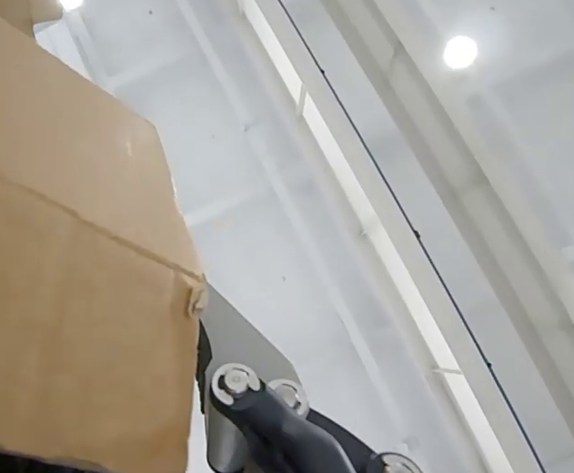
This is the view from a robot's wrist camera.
The camera sees the point at x=537, y=6 at a depth of 4.45 metres.
The point at x=562, y=420 appears at a camera distance of 4.59 metres.
Straight-line distance, the point at x=543, y=171 to the point at x=295, y=317: 2.74 metres.
The segment joining the point at x=356, y=30 and the point at x=562, y=420 has a length of 4.53 metres.
The photo places the point at x=543, y=171 at a depth of 4.42 metres.
